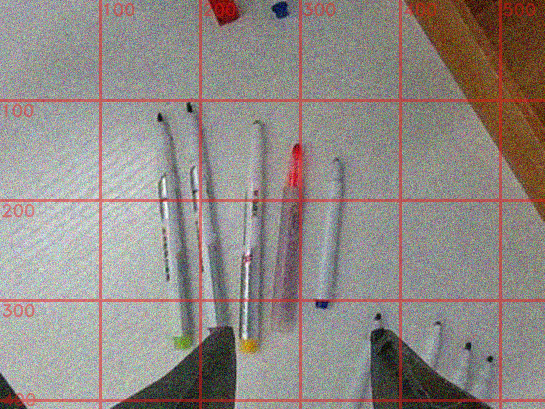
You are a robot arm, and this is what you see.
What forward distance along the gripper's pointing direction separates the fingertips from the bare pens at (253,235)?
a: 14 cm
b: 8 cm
a: 14 cm
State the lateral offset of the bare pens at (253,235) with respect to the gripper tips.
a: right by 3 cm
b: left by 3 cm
b: left by 3 cm
